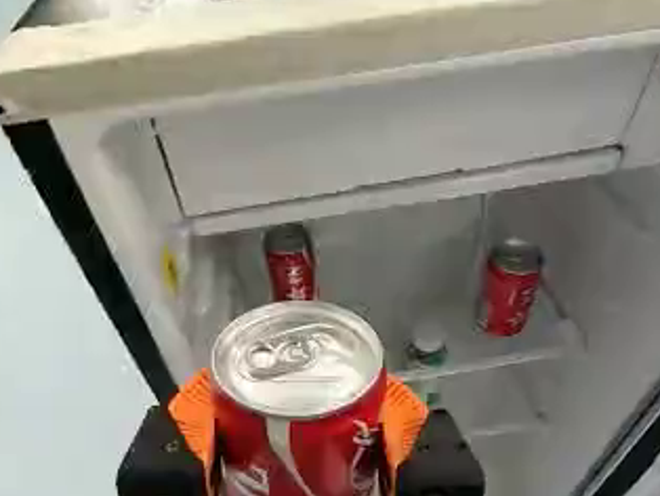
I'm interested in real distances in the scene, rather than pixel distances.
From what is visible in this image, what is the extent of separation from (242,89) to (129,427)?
0.933 meters

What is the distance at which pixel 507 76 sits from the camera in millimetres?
328

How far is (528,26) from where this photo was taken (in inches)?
9.27

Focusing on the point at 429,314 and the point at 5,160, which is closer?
the point at 429,314

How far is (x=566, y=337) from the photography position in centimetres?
58.4

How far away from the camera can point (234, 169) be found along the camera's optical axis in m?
0.338

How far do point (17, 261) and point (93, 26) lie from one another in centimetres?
139.0

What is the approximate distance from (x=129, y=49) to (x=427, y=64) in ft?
0.426

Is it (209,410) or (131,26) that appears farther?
(131,26)

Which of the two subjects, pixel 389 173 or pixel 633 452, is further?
pixel 633 452

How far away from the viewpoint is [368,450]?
174 mm

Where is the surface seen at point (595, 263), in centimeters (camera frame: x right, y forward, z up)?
(27.4, 53.3, -1.8)

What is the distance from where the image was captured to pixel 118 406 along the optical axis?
1008mm

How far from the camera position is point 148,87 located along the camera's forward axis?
224 millimetres

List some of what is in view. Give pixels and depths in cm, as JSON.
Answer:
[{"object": "red drink can", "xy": [301, 484], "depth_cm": 17.3}]

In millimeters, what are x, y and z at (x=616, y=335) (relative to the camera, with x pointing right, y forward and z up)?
(290, 515, -90)

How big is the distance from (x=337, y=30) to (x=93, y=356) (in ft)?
3.622

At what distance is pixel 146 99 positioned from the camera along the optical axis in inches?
8.93
